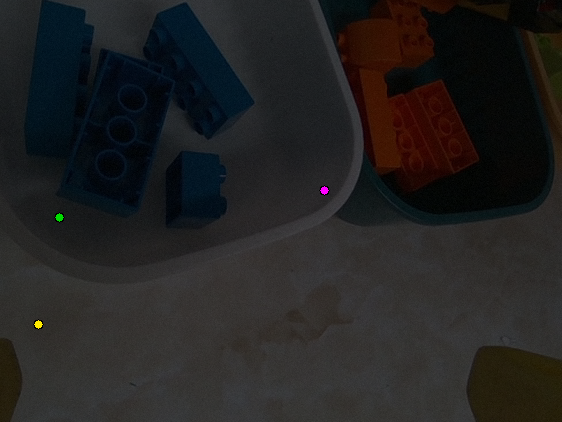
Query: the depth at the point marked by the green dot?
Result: 206mm.
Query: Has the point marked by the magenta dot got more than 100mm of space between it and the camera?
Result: Yes.
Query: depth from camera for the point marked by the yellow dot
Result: 194mm.
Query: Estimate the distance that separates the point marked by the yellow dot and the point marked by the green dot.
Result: 49mm.
